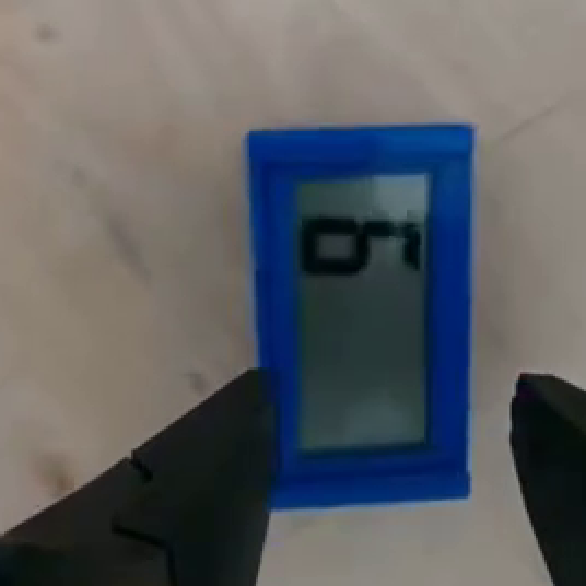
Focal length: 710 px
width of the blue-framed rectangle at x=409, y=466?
36 millimetres
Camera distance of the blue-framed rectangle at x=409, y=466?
125 millimetres
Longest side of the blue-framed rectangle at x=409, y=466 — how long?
64 millimetres
